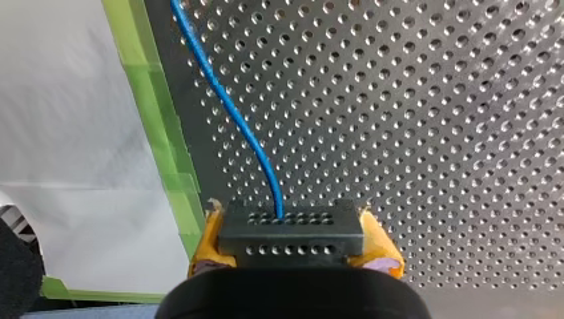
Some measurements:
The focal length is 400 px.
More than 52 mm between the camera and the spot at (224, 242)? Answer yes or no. Yes.
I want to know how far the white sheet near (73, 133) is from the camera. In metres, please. 0.46 m.
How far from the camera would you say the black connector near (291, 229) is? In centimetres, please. 11 cm.
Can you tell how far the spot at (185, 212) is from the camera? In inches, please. 19 in.
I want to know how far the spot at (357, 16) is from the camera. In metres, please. 0.32 m.
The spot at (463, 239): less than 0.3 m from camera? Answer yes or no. No.
